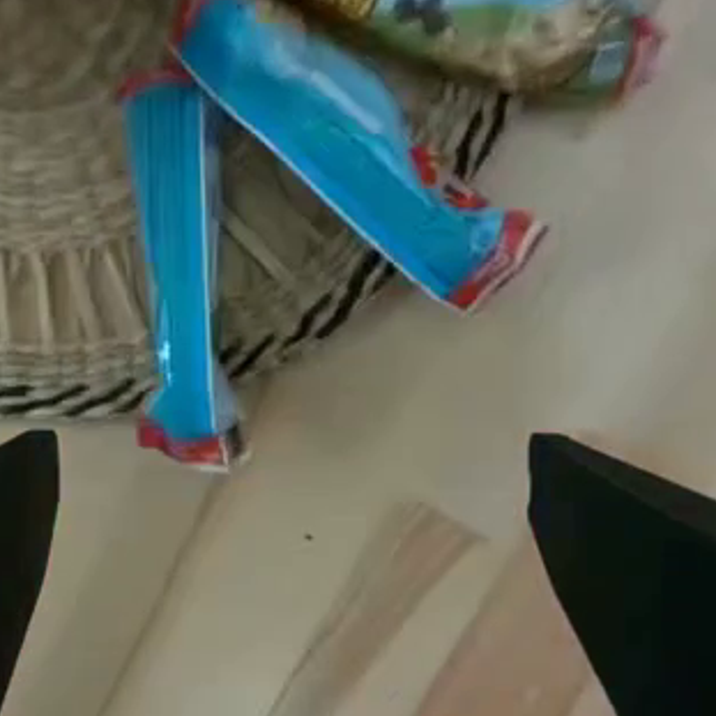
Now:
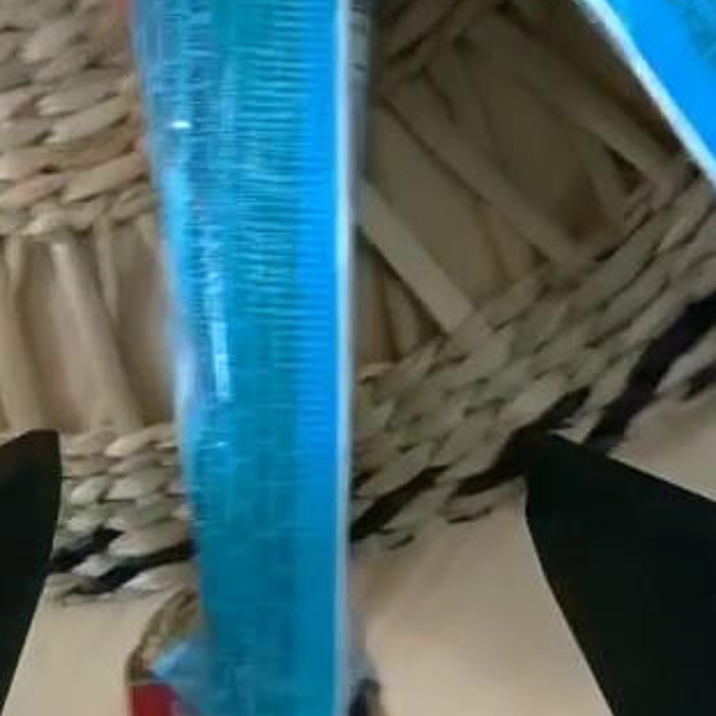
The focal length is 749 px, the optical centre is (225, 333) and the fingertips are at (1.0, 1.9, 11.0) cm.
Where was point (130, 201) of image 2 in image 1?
[133, 230]
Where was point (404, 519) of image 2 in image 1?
[260, 361]
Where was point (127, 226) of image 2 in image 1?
[134, 239]
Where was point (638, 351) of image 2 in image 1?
[350, 275]
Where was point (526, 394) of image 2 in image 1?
[306, 297]
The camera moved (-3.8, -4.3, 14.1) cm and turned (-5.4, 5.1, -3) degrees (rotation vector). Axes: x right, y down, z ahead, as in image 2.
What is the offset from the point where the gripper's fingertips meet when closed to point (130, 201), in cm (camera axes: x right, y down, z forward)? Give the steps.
In image 1: (133, 230)
Lens distortion: small
Without the rotation = (133, 230) rotated by (5.4, -5.1, 3) degrees = (70, 148)
Parallax in x = 70 − 130 = -60 px
Pixels from centre = 70 − 225 = -155 px
Depth = (focal length × move right − pixels from centre × move ahead) / parallax = (749 × (-3.8) − (-155) × 14.1) / (-60) = (-2846.2 − (-2185.5)) / (-60) = -660.7 / (-60) = 11.0 cm
Right of the camera = (x − centre x) × depth / focal length = (130 − 225) × 11.0 / 749 = -1.4 cm
Down from the camera = (y − centre y) × depth / focal length = (201 − 333) × 11.0 / 749 = -1.9 cm
Offset = (right, down, depth) − fingertips = (-1.4, -1.9, 11.0) − (1.0, 1.9, 11.0) = (-2.4, -3.8, 0.0) cm
Would closing now pinch that exact spot? no
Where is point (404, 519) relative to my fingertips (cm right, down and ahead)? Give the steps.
In image 1: (260, 361)
Lens distortion: small
Without the rotation = (260, 361) rotated by (5.4, -5.1, 3) degrees = (194, 290)
Parallax in y = 290 − 519 = -229 px
Pixels from centre = 290 − 333 = -43 px
Depth = (focal length × move down − pixels from centre × move ahead) / parallax = (749 × (-4.3) − (-43) × 14.1) / (-229) = (-3220.7 − (-606.3)) / (-229) = -2614.4 / (-229) = 11.4 cm
Right of the camera = (x − centre x) × depth / focal length = (404 − 225) × 11.4 / 749 = 2.7 cm
Down from the camera = (y − centre y) × depth / focal length = (519 − 333) × 11.4 / 749 = 2.8 cm
Offset = (right, down, depth) − fingertips = (2.7, 2.8, 11.4) − (1.0, 1.9, 11.0) = (1.7, 0.9, 0.4) cm
Would closing now pinch that exact spot? maybe
